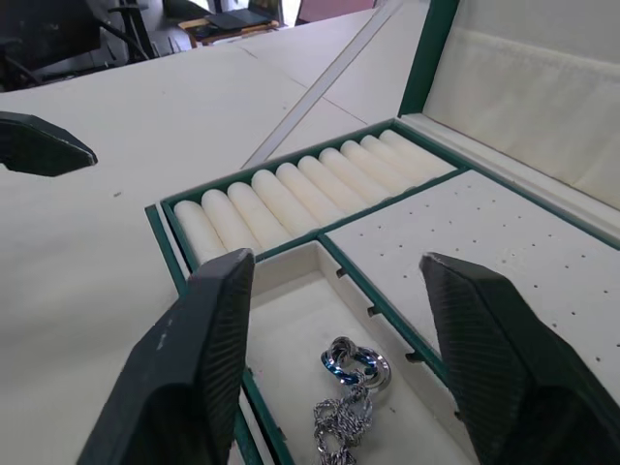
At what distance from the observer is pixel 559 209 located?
17.5 centimetres

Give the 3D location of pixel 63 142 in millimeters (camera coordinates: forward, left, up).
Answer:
(165, 108, 40)

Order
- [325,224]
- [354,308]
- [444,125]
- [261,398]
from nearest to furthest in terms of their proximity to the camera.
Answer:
[261,398] → [354,308] → [325,224] → [444,125]

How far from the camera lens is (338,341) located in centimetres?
14.6

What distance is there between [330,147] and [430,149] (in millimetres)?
60

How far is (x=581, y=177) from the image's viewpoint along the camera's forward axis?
0.609 feet

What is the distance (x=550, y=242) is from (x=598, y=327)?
0.043 metres

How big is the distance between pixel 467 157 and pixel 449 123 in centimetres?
4.6

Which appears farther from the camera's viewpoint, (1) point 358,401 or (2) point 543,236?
(2) point 543,236

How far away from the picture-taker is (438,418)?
0.417ft

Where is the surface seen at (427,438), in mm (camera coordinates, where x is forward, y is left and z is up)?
(124, -38, -67)

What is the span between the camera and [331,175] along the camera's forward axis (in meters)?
0.213

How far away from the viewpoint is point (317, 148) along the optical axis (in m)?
0.237

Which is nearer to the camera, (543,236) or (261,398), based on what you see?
(261,398)

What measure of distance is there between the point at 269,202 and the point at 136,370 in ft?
0.472

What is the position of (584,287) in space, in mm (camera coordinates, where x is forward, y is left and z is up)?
(142, -103, -20)

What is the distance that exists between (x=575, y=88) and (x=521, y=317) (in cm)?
16.8

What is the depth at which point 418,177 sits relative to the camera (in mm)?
205

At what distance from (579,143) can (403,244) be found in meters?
0.105

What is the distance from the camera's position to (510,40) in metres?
0.206

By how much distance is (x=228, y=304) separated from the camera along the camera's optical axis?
76mm

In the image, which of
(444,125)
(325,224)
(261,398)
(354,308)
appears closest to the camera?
(261,398)
